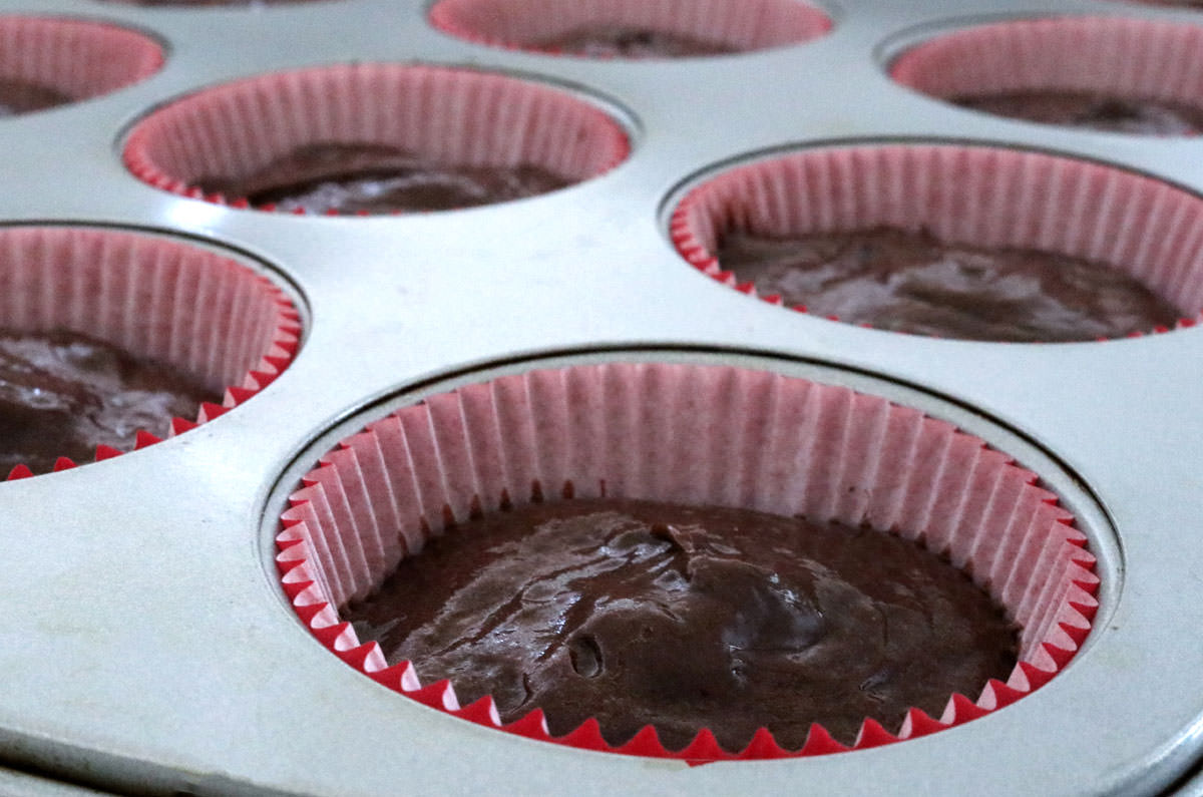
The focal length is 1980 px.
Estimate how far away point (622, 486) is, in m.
0.180
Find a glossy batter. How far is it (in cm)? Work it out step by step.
Pixel: (690, 621)
Opposite edges: (348, 611), (1012, 640)
Size in pixels = sqrt((1012 - 348)^2 + (640 - 611)^2) = 665 px
Real size: about 5.3 cm
Depth = focal length * real size / size in pixels = 1980 * 5.3 / 665 = 15.8 cm
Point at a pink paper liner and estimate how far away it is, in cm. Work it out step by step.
Pixel: (686, 466)
Opposite edges: (301, 490), (1083, 538)
Size in pixels = sqrt((1083 - 301)^2 + (538 - 490)^2) = 783 px
Real size: about 6.9 cm
Depth = focal length * real size / size in pixels = 1980 * 6.9 / 783 = 17.4 cm
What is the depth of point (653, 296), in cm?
19.0
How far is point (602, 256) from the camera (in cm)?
20.0
